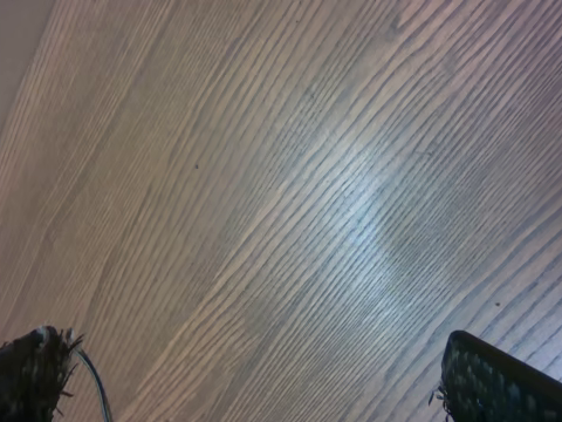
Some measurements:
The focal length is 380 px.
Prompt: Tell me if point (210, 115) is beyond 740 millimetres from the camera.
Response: no

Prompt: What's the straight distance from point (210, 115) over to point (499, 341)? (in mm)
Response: 306

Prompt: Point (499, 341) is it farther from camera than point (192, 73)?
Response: no

